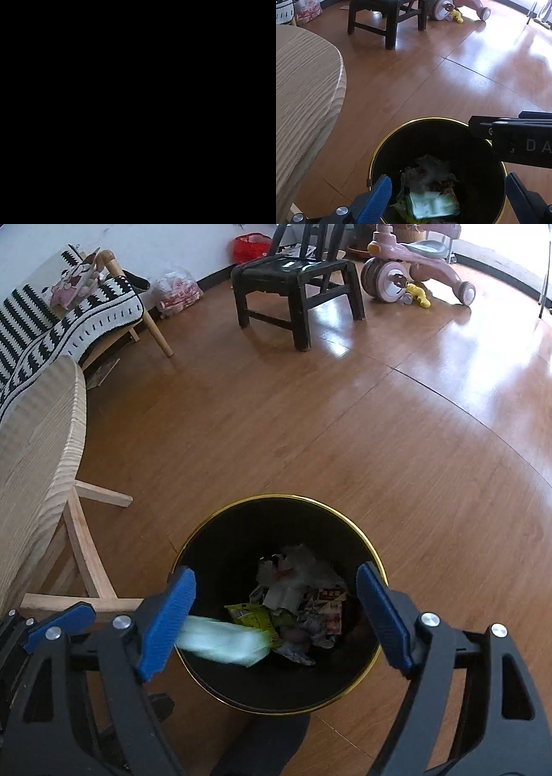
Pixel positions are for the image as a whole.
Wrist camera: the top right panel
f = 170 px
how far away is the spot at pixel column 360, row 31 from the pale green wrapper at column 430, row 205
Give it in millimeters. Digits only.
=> 1137
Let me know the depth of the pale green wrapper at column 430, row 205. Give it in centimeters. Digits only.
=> 37.9
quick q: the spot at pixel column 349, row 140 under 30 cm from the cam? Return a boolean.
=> False
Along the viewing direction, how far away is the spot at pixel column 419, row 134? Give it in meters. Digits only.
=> 0.358
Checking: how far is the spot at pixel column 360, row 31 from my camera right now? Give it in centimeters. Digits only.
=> 106.3
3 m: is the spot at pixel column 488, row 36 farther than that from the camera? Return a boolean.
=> False
